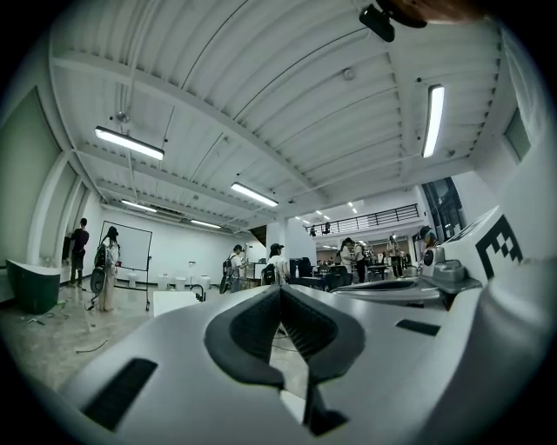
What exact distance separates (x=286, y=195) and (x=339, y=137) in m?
2.16

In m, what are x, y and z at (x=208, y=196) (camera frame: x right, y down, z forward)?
(-1.894, -0.664, 3.229)

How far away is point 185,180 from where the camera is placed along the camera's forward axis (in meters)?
2.78

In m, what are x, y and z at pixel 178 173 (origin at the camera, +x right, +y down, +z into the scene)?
(-2.343, -1.128, 2.525)

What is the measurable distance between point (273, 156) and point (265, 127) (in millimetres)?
492

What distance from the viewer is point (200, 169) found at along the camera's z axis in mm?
2468

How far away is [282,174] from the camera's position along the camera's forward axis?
2.76 metres

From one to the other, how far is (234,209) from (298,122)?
12.352ft

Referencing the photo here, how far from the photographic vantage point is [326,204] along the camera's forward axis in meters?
3.63

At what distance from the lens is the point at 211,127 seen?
5.170 feet

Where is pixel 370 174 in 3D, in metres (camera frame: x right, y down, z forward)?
(2.105, -1.103, 2.602)

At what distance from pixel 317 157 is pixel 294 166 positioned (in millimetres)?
483

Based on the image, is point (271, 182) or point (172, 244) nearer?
point (271, 182)

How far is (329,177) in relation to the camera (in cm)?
282.7

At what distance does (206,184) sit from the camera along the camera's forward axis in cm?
304.5

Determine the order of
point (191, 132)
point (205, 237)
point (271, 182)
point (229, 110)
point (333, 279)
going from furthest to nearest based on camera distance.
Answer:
point (205, 237), point (271, 182), point (333, 279), point (191, 132), point (229, 110)

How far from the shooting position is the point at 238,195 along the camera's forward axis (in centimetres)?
370.1

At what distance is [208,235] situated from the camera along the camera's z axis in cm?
530.2

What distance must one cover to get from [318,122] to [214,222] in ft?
16.62

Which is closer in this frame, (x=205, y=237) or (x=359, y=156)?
(x=359, y=156)

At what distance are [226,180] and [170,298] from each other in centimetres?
279.7

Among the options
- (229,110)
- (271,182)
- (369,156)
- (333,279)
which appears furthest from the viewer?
(271,182)

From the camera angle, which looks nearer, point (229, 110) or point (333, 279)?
point (229, 110)
